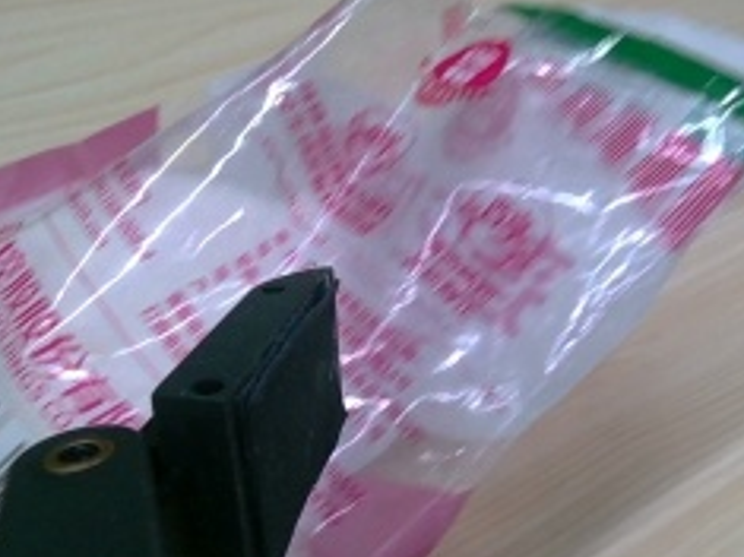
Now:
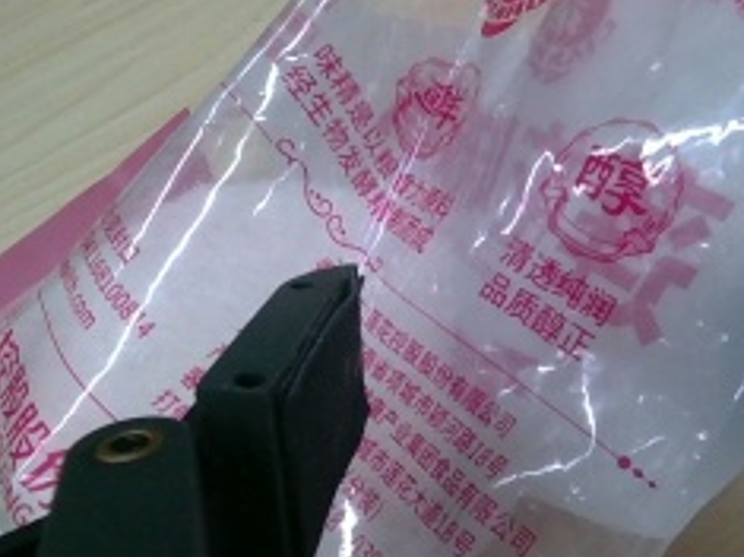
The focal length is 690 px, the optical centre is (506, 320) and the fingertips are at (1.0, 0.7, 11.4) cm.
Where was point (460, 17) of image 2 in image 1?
[401, 82]
